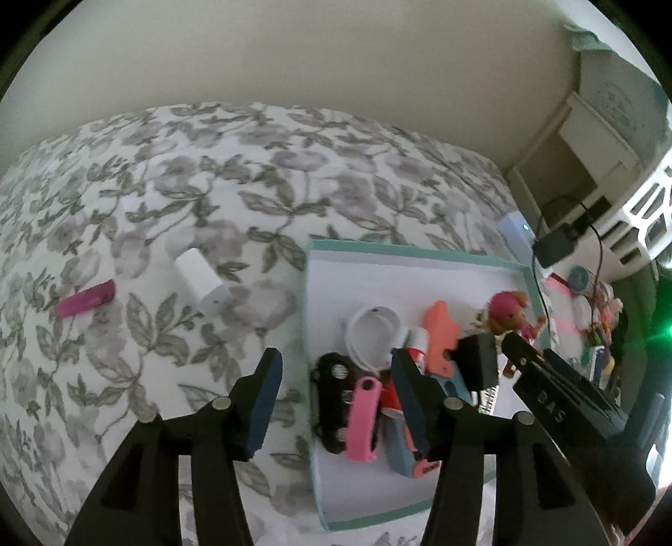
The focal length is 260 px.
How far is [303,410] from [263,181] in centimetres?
23.3

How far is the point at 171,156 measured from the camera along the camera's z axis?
253mm

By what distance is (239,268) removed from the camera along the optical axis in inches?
8.62

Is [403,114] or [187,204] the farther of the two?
[403,114]

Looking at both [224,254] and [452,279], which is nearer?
[224,254]

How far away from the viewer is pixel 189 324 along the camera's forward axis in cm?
18.9

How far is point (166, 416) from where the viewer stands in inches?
6.08

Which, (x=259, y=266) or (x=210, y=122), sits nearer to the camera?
(x=259, y=266)

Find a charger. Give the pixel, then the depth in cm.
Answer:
[202,281], 16.6 cm

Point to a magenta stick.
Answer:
[86, 299]

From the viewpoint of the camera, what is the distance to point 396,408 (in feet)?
0.531

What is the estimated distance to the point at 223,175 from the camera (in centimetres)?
25.4

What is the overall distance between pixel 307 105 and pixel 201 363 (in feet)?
1.432

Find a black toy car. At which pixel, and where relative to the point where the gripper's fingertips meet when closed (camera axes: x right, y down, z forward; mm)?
(332, 403), offset (-2, 42, 32)

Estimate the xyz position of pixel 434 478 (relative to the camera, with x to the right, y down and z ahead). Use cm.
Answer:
(9.1, 17.2, 17.6)

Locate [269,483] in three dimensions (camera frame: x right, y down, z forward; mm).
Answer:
(-50, 150, 154)

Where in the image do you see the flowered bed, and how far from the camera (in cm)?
(210,176), 25.1 cm

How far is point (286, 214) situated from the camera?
0.822ft

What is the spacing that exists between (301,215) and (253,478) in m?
0.244

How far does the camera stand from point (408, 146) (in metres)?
0.360

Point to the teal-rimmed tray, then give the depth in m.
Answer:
[403, 251], 0.235 m

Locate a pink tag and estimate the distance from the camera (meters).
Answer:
(364,420), 0.144 meters

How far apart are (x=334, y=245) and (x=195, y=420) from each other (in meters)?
0.176
